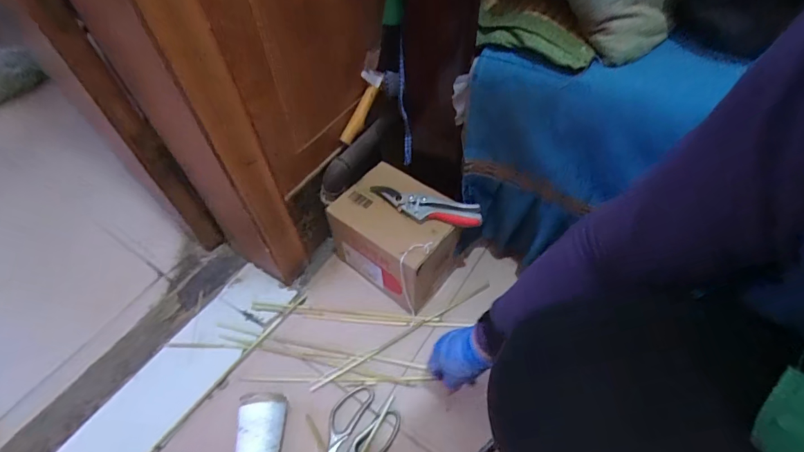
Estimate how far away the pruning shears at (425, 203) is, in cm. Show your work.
Opposite edges: (369, 189), (481, 212)
Real span across the view ≈ 19.1 cm
Span in the image = sqrt((481 - 369)^2 + (212 - 189)^2) = 114 px
Focal length ≈ 410 px
Distance = focal length * real span / span in the image = 410 * 19.1 / 114 = 68.7 cm
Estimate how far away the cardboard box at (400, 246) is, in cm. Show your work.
Opposite edges: (346, 190), (451, 273)
Real span across the view ≈ 24.7 cm
Span in the image = sqrt((451 - 346)^2 + (273 - 190)^2) = 134 px
Distance = focal length * real span / span in the image = 410 * 24.7 / 134 = 75.6 cm
